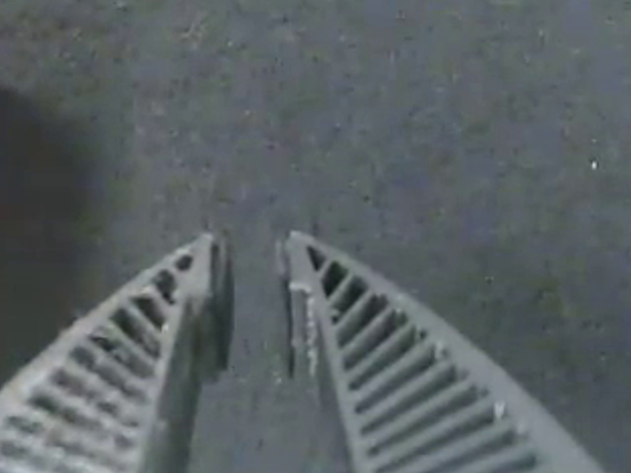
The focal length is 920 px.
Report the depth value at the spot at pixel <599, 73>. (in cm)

About 22.2 cm from the camera.

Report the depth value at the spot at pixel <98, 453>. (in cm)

About 9.5 cm from the camera.

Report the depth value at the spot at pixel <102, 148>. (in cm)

About 21.4 cm from the camera.

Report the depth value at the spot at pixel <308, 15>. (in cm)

About 23.0 cm from the camera.

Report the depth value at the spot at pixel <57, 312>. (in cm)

About 19.7 cm from the camera.

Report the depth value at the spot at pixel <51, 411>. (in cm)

About 10.1 cm from the camera.

